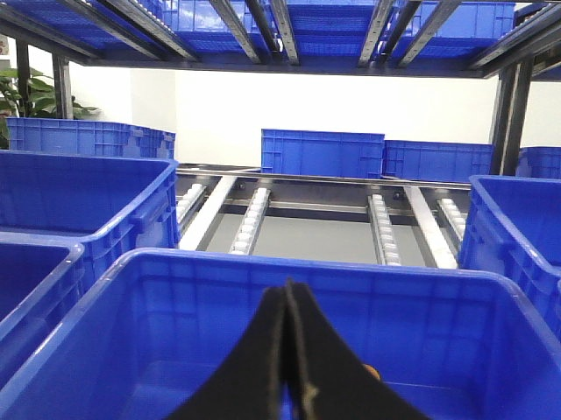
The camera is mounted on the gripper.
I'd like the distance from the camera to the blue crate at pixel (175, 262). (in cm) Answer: 49.5 cm
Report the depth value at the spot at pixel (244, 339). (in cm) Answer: 8.4 cm
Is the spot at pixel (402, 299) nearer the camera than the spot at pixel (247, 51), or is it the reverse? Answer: the spot at pixel (402, 299)
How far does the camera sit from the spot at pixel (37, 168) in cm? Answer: 83.7 cm
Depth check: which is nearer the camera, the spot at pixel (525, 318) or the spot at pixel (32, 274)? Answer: the spot at pixel (525, 318)
